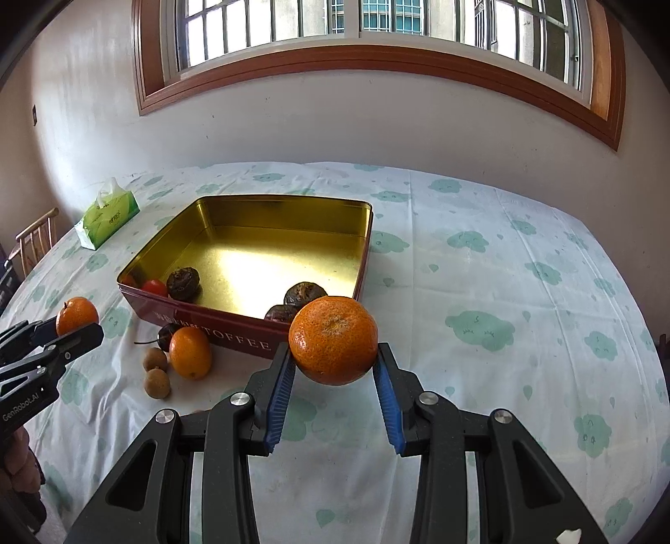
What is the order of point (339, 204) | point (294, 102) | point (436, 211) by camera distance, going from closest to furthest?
point (339, 204) → point (436, 211) → point (294, 102)

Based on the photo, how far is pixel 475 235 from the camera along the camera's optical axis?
1.034 ft

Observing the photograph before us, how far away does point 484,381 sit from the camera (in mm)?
170

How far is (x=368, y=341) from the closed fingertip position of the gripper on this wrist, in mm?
30

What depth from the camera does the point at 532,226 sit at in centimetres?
34.6

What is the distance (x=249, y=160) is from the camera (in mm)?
671

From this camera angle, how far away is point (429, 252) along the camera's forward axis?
0.29 meters

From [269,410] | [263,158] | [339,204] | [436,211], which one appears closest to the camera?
[269,410]

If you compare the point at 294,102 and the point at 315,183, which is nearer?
the point at 315,183

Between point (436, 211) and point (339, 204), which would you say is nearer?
point (339, 204)

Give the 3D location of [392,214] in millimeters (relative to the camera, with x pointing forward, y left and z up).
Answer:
(350, -84, 99)

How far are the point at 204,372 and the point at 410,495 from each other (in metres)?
0.17

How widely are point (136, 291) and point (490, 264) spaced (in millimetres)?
381

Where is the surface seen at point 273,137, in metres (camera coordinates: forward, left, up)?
(0.608, 0.164, 0.402)

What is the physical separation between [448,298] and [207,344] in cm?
22.1

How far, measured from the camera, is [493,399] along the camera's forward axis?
0.519 feet

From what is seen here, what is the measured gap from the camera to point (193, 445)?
0.06 metres

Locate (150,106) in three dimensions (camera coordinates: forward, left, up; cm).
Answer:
(56.7, 64.5, 63.0)

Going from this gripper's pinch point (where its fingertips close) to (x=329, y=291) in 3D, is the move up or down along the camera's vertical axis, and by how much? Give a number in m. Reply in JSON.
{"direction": "up", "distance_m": 0.029}

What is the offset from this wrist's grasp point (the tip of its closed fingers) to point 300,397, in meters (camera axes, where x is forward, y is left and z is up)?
(0.042, 0.024, -0.045)

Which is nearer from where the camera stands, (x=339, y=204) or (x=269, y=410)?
(x=269, y=410)

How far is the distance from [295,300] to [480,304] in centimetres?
18.0

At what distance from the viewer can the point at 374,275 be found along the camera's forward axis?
26.1 cm

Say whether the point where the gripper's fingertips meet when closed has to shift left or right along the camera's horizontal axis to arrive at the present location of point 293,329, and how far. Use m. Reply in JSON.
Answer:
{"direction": "left", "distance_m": 0.019}

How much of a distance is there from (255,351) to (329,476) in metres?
0.11

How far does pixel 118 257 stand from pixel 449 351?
18.20 inches

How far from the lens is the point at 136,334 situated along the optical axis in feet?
0.67
